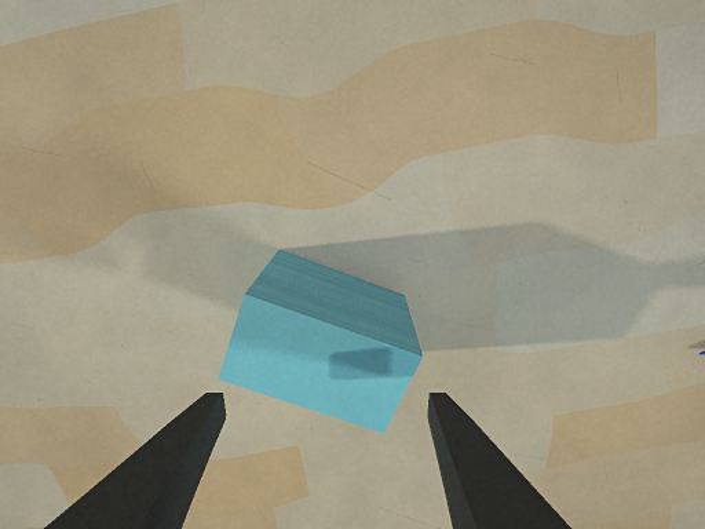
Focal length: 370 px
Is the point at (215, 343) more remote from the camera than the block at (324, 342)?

yes

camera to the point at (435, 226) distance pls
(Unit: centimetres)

16.3cm

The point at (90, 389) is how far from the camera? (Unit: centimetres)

19.2cm

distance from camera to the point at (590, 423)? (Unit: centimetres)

19.3cm

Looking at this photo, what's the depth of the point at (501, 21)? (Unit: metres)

0.138m

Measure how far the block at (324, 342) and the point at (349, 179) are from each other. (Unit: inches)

2.8in

